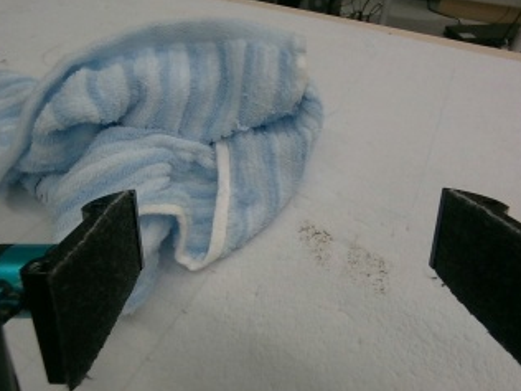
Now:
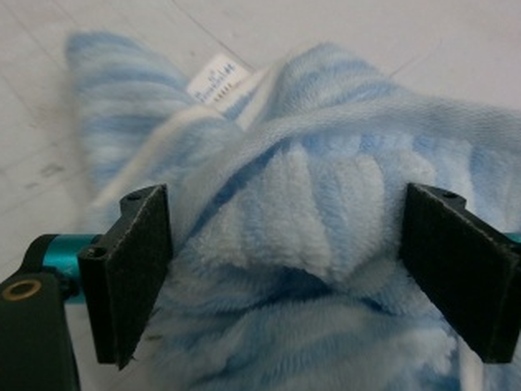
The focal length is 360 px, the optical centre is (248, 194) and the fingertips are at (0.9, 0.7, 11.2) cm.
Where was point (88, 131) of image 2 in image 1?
out of view
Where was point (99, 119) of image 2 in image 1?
out of view
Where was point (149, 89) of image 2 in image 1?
[22, 85]
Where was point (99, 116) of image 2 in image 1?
out of view
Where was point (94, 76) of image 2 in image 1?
out of view
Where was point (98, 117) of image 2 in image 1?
out of view
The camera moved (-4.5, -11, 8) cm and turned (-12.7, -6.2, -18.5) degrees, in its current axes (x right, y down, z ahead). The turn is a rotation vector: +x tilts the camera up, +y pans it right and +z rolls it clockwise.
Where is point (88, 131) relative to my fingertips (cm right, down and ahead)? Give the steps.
In image 1: out of view, so can't triangulate
Depth ~ 13.8 cm
Right of the camera = (x - centre x) * depth / focal length = (88 - 248) * 13.8 / 360 = -6.1 cm
Down from the camera = (y - centre y) * depth / focal length = (131 - 194) * 13.8 / 360 = -2.4 cm
Offset = (right, down, depth) - fingertips = (-6.1, -2.4, 13.8) - (0.9, 0.7, 11.2) = (-7.0, -3.1, 2.6) cm
If I closed now, would that point be between the fingertips? no
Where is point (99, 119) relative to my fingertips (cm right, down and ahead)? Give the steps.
In image 1: out of view, so can't triangulate
Depth ~ 13.4 cm
Right of the camera = (x - centre x) * depth / focal length = (99 - 248) * 13.4 / 360 = -5.5 cm
Down from the camera = (y - centre y) * depth / focal length = (119 - 194) * 13.4 / 360 = -2.8 cm
Offset = (right, down, depth) - fingertips = (-5.5, -2.8, 13.4) - (0.9, 0.7, 11.2) = (-6.4, -3.5, 2.2) cm
If I closed now, would that point be between the fingertips? no
